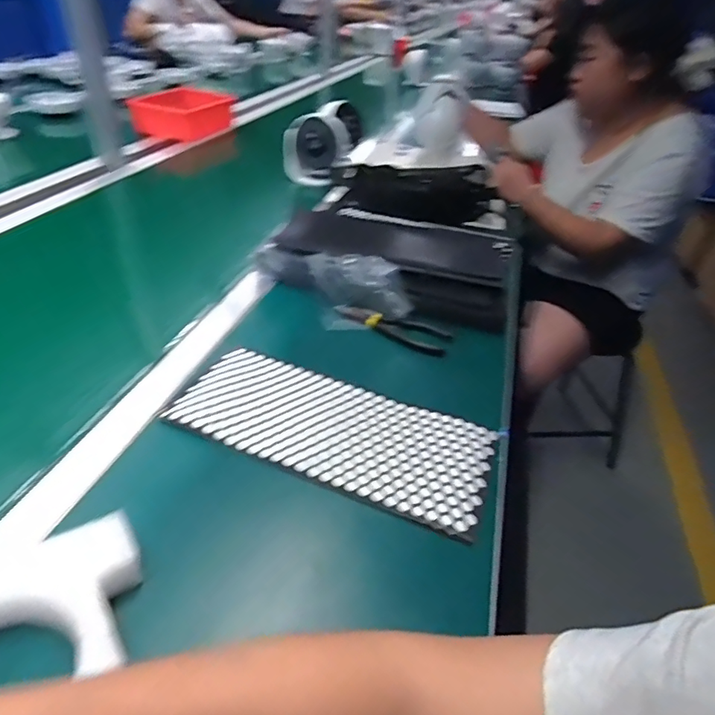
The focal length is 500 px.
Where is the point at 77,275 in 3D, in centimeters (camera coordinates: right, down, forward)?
(-49.8, -14.5, 88.5)

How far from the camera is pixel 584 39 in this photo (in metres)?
1.060

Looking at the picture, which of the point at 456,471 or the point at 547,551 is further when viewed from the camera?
the point at 547,551

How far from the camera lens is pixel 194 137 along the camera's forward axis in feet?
4.159

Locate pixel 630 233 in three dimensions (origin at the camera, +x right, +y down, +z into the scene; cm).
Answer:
(57.3, -26.0, 104.7)

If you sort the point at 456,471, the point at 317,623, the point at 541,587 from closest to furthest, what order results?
the point at 317,623 < the point at 456,471 < the point at 541,587

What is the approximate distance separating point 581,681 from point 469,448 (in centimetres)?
26.8

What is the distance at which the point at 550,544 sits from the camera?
5.292ft

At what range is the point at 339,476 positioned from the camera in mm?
461

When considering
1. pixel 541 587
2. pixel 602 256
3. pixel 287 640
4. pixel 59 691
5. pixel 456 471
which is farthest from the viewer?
pixel 541 587

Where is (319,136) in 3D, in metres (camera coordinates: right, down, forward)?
(-0.081, -0.467, 1.056)

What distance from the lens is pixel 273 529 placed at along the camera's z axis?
408 mm

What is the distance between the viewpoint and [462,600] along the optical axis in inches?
15.34

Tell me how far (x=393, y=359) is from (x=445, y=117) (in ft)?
2.282

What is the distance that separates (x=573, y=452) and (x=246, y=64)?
6.565 ft

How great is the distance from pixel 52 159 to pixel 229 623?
4.062 feet

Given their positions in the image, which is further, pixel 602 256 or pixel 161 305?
pixel 161 305

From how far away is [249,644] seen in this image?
0.931 feet

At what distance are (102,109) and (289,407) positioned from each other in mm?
834

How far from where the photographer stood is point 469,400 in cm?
73.3

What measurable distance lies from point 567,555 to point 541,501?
180mm

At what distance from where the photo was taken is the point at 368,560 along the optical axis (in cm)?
40.5

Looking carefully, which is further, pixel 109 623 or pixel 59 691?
pixel 109 623
